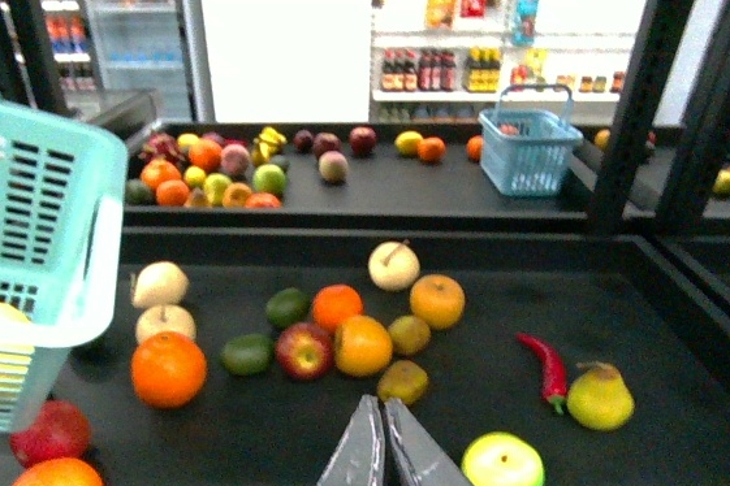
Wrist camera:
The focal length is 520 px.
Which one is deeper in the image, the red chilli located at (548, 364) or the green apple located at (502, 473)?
The red chilli
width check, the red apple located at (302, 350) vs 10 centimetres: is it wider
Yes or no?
No
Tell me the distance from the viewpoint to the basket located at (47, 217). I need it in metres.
Roughly 0.568 metres
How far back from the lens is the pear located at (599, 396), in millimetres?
Roughly 652 millimetres
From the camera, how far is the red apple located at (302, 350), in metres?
Roughly 0.725 metres
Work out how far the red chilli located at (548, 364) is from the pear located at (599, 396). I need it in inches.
Roughly 4.3 inches
